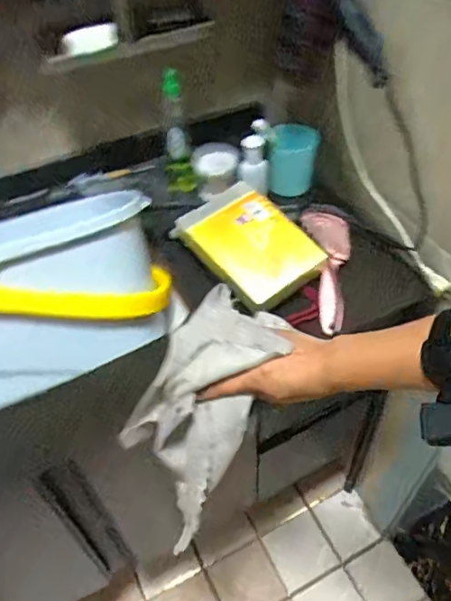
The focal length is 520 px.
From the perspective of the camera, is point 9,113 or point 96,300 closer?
point 96,300

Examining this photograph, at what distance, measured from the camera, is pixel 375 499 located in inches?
50.83

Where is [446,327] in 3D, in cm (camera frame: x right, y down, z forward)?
(18.2, 2.2, 42.3)

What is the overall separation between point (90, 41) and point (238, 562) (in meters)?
1.127

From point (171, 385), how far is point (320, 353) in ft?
0.522

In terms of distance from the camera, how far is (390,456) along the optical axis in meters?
1.281

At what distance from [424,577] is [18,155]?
4.165 ft

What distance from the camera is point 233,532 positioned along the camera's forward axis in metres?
1.251

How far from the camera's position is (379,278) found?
74.9cm

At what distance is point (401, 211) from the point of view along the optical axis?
2.519 feet

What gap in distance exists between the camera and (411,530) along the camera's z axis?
127.4cm

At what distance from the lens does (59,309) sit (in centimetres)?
64.0

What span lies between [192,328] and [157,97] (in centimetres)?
42.1

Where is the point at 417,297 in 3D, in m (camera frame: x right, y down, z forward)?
(0.275, -0.005, 0.737)

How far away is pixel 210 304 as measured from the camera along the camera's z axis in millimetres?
586

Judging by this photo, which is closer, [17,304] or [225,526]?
[17,304]

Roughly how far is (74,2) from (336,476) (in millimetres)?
1146

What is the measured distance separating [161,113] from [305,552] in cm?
105.0

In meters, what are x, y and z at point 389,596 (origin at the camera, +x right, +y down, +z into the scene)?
(0.382, 0.691, 1.199)

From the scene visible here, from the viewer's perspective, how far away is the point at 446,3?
55.6 centimetres

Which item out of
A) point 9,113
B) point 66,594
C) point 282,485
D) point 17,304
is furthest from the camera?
point 282,485

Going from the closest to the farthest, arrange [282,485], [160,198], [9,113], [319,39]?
1. [319,39]
2. [9,113]
3. [160,198]
4. [282,485]
